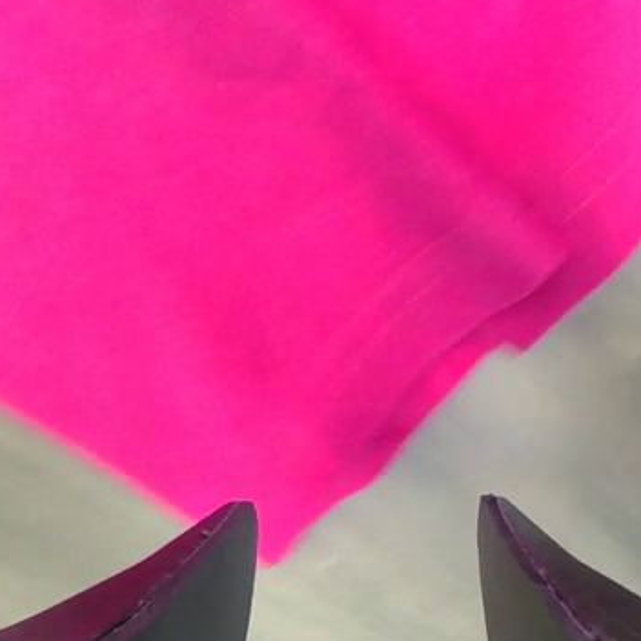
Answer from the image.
How big is the sideways gap from the hand to the cloth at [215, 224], and which way? Measure in centimeters.
Should be 3.5 cm to the left.
How far ahead along the tool axis is the cloth from the TCP? Measure in centimeters.
6.0 cm ahead.
